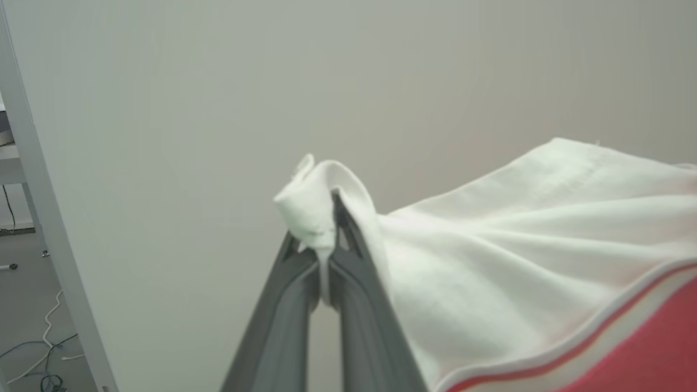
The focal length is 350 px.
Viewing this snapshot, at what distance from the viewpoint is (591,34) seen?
1.251ft

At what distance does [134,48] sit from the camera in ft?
1.038

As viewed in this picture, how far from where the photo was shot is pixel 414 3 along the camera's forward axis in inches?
13.51

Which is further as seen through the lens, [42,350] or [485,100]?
[42,350]

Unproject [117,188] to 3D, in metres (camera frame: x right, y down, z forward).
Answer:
(-0.264, -0.009, 0.370)

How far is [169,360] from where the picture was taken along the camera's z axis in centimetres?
46.2

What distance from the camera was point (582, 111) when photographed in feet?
1.336

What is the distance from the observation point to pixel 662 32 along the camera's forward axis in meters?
0.398

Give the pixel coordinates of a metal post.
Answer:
(31, 173)

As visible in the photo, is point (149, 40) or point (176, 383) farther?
point (176, 383)

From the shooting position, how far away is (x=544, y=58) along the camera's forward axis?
380 millimetres

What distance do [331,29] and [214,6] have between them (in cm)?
11.5

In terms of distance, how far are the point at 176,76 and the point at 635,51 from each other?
0.490m

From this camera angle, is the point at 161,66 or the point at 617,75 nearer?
the point at 161,66

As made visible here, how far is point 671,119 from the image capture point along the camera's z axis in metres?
0.436

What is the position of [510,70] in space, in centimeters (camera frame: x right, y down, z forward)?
(16.9, -13.3, 37.9)

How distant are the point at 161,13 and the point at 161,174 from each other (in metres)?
0.163

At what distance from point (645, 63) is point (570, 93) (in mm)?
94
